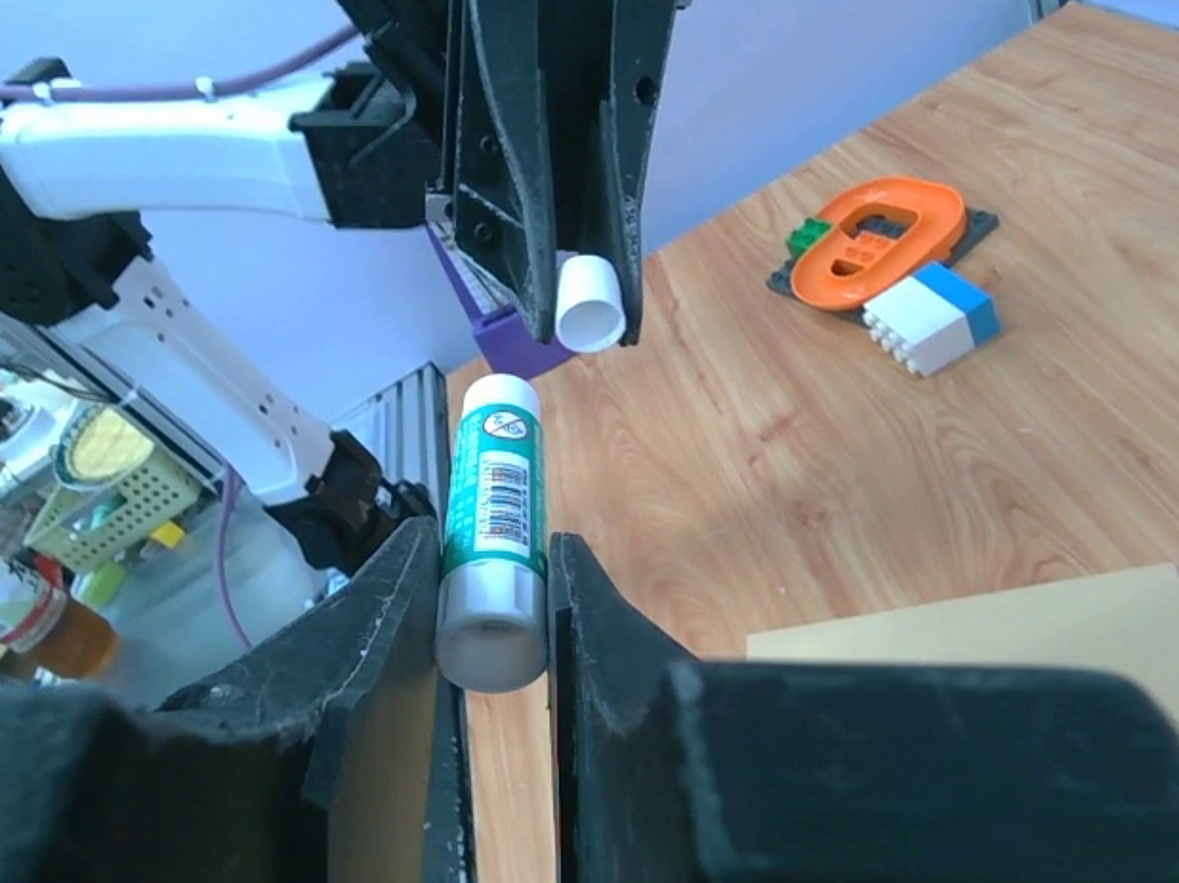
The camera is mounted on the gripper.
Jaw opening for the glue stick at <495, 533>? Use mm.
I'd say 18 millimeters.
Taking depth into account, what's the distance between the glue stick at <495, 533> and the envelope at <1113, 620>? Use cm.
It comes to 39.5 centimeters.
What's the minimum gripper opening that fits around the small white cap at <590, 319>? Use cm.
roughly 1.7 centimeters
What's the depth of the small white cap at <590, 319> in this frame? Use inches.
9.0 inches.
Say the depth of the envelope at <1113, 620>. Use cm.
39.7 centimeters or so.
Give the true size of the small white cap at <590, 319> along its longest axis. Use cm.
2.7 centimeters or so.
